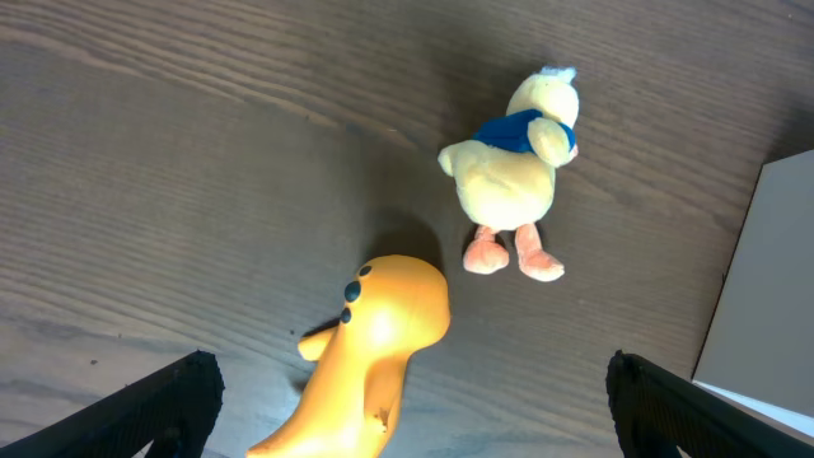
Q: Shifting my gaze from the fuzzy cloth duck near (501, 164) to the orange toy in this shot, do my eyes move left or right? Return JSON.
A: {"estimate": "left"}
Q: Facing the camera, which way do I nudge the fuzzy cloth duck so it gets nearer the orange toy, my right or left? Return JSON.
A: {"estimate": "right"}
